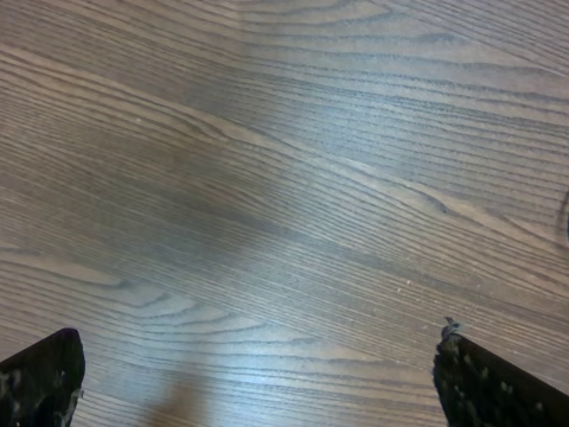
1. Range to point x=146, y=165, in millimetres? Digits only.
319
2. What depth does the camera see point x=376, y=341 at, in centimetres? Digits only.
36.5
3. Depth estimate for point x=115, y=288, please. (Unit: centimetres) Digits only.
34.0
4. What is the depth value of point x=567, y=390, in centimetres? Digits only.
38.7
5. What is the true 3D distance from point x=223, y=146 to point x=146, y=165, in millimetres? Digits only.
67
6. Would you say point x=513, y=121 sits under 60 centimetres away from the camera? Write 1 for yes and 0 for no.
1
